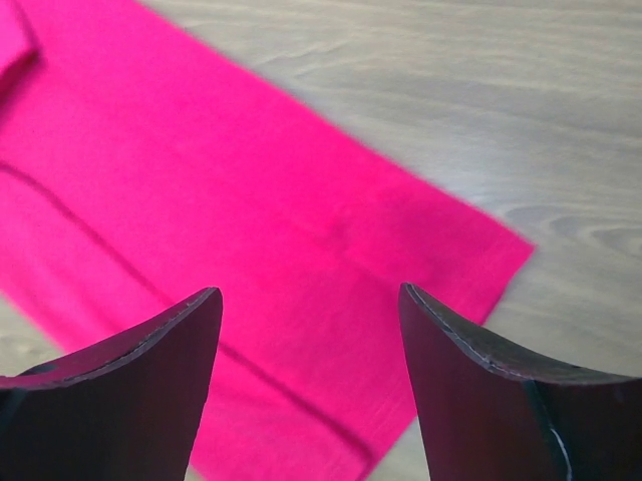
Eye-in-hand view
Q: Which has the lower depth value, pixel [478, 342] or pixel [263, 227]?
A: That would be pixel [478, 342].
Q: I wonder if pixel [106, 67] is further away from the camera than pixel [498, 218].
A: yes
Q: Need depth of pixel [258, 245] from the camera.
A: Close to 28.2 cm.
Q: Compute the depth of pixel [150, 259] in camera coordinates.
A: Roughly 30.0 cm.
